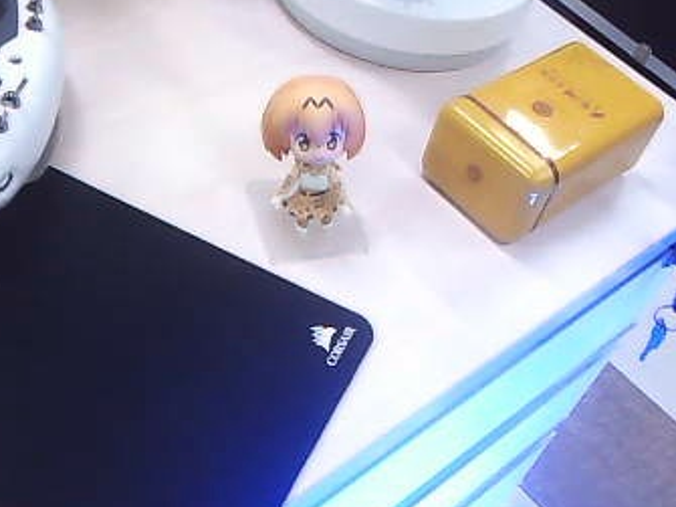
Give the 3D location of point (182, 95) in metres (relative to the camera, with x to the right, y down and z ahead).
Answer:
(-0.101, -0.102, 0.603)

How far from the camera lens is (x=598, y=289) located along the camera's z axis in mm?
570

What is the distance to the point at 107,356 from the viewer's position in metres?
0.46

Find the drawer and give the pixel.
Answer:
(434,499)

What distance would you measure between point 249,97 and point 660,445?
104.4cm

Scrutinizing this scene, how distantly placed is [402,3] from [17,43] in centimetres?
25.7

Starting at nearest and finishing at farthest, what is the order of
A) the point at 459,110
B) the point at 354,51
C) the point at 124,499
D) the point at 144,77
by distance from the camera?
1. the point at 124,499
2. the point at 459,110
3. the point at 144,77
4. the point at 354,51

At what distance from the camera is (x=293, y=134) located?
0.48 metres

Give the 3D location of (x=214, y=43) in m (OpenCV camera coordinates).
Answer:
(-0.086, -0.146, 0.644)

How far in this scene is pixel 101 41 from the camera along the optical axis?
62.4 centimetres

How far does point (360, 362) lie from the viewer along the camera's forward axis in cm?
48.7

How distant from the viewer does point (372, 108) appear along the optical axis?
0.63 m

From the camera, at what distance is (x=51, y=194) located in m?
0.52

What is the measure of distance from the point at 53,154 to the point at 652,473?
111.1cm

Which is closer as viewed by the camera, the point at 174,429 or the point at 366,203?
the point at 174,429

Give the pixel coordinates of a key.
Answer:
[660,328]

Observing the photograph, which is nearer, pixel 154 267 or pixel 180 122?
pixel 154 267

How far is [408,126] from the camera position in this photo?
62.5cm

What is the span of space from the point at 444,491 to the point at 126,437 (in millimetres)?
386
